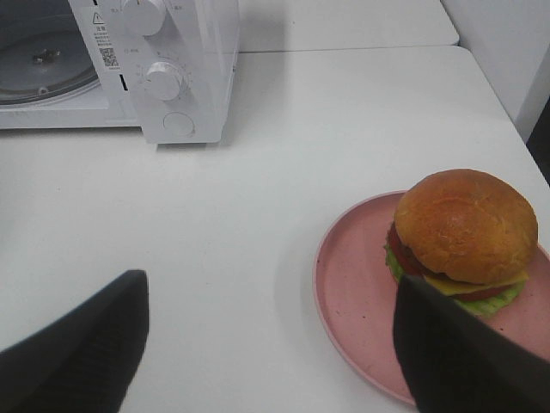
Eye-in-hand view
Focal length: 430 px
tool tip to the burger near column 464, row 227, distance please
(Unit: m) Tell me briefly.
Roughly 0.240 meters.
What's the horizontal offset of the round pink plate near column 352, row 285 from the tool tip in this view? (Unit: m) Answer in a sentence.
I'd say 0.074 meters right.
